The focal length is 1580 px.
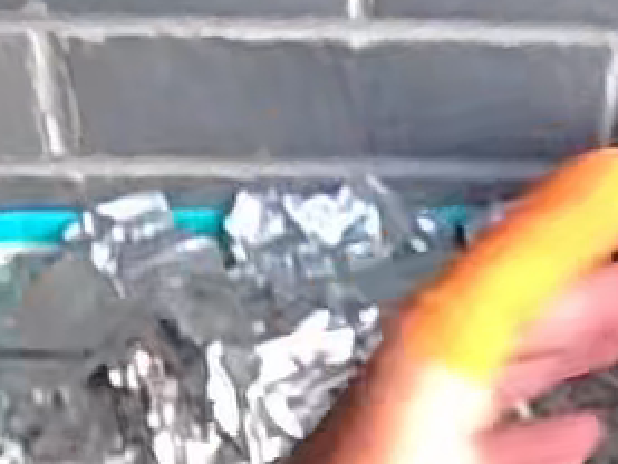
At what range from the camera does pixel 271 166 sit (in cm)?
69.6

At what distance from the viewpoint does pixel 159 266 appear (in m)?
0.667

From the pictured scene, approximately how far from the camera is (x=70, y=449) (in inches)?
22.37

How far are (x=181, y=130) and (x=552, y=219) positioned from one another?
0.436 meters

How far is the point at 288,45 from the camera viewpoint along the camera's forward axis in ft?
2.176

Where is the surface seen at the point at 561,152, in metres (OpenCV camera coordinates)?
(0.110, -0.035, 0.686)

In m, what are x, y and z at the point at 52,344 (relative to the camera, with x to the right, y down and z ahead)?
(-0.096, 0.043, 0.615)

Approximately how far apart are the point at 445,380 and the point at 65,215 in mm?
483

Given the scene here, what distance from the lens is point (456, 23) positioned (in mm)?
657

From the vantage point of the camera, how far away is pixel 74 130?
0.689 meters

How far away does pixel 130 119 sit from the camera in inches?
27.03

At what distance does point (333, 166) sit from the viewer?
69.0 centimetres

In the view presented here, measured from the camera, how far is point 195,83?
0.674 m

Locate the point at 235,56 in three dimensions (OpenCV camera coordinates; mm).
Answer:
(-29, -72, 666)
